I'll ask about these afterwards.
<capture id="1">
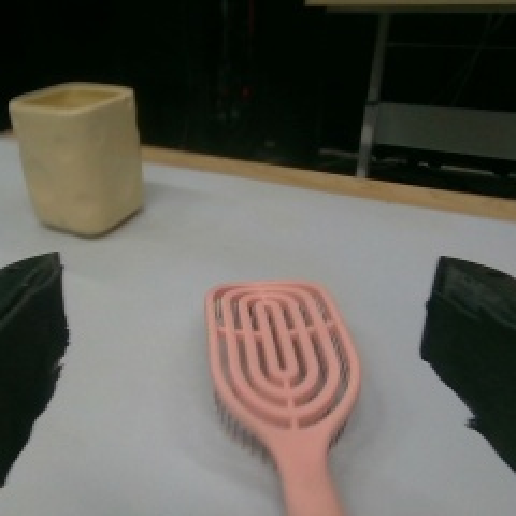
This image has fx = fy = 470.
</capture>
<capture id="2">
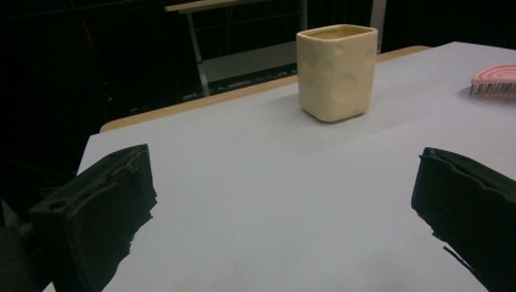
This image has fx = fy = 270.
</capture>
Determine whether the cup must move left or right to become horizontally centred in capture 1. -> right
